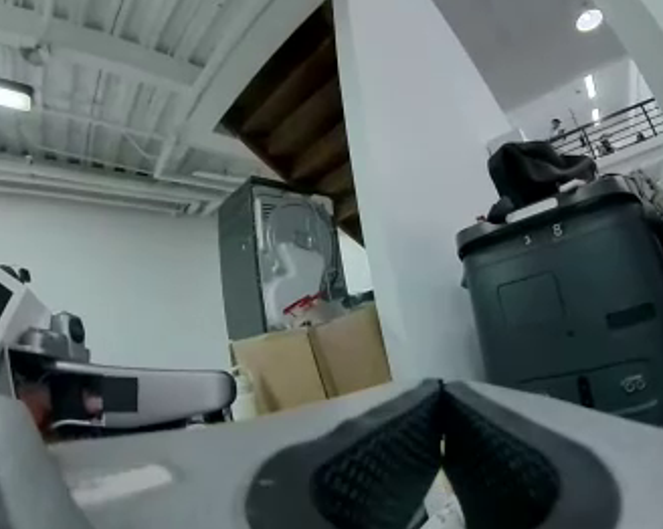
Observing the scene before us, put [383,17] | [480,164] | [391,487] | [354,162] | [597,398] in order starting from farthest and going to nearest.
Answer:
[480,164]
[383,17]
[354,162]
[597,398]
[391,487]

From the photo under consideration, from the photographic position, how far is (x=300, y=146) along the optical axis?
7.922 ft

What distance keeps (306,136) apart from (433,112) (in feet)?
3.842

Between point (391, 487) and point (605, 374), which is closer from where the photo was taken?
point (391, 487)

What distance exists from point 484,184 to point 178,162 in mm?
2484

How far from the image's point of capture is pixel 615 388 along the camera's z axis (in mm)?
468

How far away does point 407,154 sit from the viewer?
1093mm

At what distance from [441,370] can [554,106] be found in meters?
6.795

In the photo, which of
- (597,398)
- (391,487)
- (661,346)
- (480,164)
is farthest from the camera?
(480,164)

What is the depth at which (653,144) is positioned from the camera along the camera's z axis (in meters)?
3.068

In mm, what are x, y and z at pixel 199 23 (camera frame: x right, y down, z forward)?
(-896, -1374, 1560)

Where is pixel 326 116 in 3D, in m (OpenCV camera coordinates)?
(-0.080, -1.050, 2.085)

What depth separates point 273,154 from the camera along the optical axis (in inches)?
98.64

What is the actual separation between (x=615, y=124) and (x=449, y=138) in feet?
17.700

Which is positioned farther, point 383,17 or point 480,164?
point 480,164

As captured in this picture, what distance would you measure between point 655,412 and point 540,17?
634.7cm

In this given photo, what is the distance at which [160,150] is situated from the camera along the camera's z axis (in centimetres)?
251.5

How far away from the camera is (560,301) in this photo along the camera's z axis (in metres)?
0.572

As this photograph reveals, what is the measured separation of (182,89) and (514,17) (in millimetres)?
5477

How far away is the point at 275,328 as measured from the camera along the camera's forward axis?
1.561 meters

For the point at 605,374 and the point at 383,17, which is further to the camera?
the point at 383,17

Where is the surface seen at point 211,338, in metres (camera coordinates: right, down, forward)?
(-1.231, 0.742, 3.210)

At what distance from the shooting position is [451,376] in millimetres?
908
